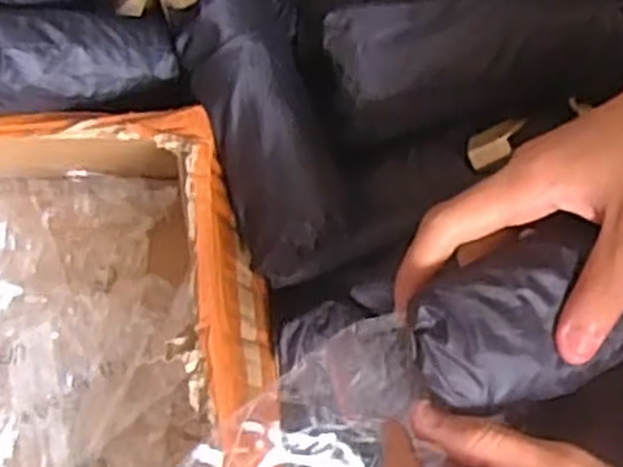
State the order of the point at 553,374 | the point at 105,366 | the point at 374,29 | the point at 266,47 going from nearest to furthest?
the point at 553,374
the point at 374,29
the point at 266,47
the point at 105,366

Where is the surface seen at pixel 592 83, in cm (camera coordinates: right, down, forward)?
(14.8, -7.9, 43.9)

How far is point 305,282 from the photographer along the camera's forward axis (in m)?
0.508

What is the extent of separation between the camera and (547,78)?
1.412ft

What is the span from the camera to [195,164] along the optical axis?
443 millimetres

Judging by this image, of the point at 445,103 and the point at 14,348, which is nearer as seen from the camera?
the point at 445,103

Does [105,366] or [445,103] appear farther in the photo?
[105,366]

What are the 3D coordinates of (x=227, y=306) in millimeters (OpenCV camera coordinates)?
(-42, 37, 443)

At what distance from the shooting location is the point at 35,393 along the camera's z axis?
59.7 cm

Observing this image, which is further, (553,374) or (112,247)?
(112,247)

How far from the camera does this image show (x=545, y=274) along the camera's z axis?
31.2cm

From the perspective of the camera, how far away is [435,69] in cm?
41.7

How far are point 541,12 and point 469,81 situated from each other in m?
0.050

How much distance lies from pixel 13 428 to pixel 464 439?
0.381 meters

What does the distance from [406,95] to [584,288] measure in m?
0.155

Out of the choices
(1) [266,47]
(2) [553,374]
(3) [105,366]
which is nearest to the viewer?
(2) [553,374]

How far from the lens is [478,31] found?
414 mm

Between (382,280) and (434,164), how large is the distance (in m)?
0.091

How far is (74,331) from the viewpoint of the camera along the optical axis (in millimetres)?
586

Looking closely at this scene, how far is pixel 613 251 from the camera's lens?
302 mm

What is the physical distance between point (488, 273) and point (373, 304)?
0.206m

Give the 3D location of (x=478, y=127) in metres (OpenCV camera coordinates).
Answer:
(0.086, -0.055, 0.436)

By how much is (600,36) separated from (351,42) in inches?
4.95
